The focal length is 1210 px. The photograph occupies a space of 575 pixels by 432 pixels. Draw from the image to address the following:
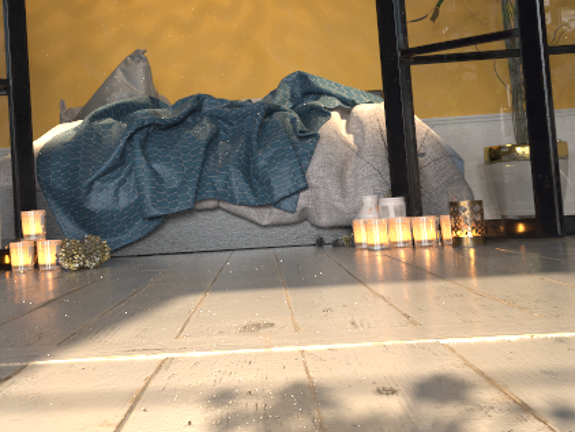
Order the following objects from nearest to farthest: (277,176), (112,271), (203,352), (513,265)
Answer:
(203,352) → (513,265) → (112,271) → (277,176)

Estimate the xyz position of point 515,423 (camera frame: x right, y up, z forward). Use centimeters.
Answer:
(16, -15, 90)

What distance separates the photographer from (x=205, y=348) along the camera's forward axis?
1.45 metres

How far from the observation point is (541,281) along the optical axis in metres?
2.24

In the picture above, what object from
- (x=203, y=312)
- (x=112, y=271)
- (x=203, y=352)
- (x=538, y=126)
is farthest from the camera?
(x=538, y=126)

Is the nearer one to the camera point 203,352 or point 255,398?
point 255,398

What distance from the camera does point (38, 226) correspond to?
3856 millimetres

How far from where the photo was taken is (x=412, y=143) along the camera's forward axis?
4213 millimetres

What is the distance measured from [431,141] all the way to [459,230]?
386 mm

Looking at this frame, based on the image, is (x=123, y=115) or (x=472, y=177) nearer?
(x=472, y=177)

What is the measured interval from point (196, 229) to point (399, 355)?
347 centimetres

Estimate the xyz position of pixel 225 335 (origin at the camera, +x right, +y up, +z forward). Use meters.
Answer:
(-0.08, -0.16, 1.59)

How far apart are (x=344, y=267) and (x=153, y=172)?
1.70 meters

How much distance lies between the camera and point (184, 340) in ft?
5.12

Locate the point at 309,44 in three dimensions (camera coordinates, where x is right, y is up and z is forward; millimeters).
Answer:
(129, 982, 6909)

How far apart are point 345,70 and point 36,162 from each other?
2.65m

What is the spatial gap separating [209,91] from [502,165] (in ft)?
10.5

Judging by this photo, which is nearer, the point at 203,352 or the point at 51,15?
the point at 203,352

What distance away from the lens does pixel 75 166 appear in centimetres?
463

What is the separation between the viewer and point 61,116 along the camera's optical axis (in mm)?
6457

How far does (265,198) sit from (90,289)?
1.89m

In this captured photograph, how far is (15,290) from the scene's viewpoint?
282cm

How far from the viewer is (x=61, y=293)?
2.61 m
